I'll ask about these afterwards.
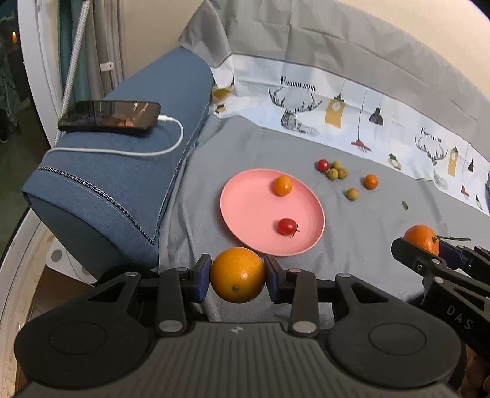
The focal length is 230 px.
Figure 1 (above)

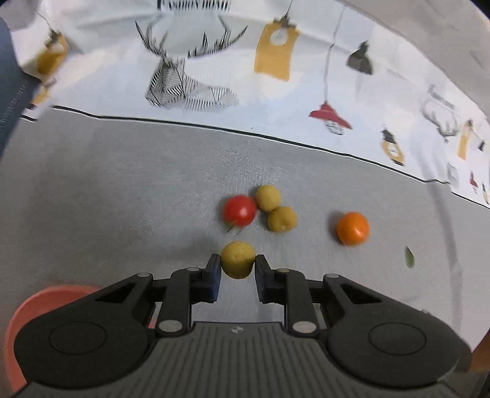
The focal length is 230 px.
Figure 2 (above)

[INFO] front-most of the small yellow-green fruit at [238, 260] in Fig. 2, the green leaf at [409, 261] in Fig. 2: small yellow-green fruit
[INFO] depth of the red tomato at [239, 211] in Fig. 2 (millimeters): 208
